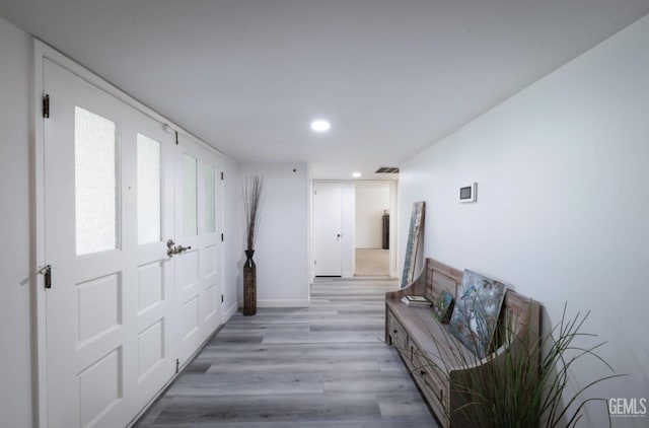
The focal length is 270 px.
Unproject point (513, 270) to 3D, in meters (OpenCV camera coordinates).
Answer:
(1.20, 0.36, 1.73)

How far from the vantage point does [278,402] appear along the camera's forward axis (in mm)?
2068

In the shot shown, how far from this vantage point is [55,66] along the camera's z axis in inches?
51.3

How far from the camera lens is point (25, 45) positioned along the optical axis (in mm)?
1169

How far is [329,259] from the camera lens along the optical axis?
6262 mm

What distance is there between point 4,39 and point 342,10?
134cm

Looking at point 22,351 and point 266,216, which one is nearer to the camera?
point 22,351

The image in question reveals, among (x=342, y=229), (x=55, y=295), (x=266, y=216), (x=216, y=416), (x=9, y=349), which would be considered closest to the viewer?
(x=9, y=349)

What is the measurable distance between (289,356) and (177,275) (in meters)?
1.33

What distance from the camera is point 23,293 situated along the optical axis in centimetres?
117

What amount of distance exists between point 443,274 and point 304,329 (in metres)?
1.78

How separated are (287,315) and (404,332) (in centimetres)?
192

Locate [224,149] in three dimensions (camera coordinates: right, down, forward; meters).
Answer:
(-1.20, -0.77, 3.28)

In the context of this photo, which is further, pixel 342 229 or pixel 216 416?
pixel 342 229

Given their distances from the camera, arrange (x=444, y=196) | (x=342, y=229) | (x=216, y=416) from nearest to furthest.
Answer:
1. (x=216, y=416)
2. (x=444, y=196)
3. (x=342, y=229)

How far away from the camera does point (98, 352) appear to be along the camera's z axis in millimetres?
1559

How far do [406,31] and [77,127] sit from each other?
1705 mm

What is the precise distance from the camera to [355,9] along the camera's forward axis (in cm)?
101

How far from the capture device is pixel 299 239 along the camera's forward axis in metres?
4.17

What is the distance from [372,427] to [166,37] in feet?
8.16

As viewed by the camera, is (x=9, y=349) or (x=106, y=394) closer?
(x=9, y=349)

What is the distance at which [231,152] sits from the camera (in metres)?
3.45

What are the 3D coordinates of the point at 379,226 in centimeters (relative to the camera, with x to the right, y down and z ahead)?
(225, 52, 1110)
